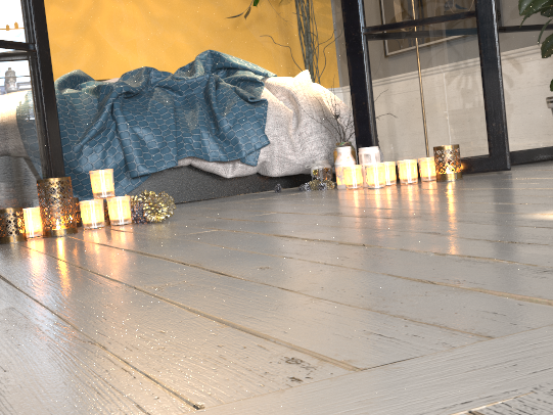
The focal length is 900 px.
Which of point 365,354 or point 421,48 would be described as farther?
point 421,48

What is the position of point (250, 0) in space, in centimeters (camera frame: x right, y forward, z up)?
(-18, 653, 150)

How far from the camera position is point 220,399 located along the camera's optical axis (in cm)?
80

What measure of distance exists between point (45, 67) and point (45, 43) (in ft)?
0.30

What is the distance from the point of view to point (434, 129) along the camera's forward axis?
3.77 m

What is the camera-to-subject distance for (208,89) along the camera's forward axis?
4.16 metres

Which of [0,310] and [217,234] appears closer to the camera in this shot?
[0,310]

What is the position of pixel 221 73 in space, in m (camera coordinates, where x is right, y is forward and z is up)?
(-0.28, 4.66, 0.69)

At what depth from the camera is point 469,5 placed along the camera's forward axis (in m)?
3.67

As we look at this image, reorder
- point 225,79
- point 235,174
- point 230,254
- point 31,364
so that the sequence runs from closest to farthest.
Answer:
point 31,364
point 230,254
point 235,174
point 225,79

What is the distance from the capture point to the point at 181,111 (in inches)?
162

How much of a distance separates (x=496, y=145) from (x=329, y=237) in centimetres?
189

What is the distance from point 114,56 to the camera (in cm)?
614

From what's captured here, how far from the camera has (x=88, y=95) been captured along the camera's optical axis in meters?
3.98

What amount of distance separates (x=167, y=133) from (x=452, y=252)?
2.57 metres

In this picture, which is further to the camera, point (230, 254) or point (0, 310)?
point (230, 254)

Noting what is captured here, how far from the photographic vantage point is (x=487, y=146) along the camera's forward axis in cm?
370

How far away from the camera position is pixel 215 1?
6419 mm

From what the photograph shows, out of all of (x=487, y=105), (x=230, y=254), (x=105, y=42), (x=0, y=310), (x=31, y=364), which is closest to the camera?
(x=31, y=364)

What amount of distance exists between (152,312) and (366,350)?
47 centimetres

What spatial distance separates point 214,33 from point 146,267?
479 centimetres

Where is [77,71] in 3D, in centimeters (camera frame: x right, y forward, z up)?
(-95, 431, 65)

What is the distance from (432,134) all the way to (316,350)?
9.63 ft
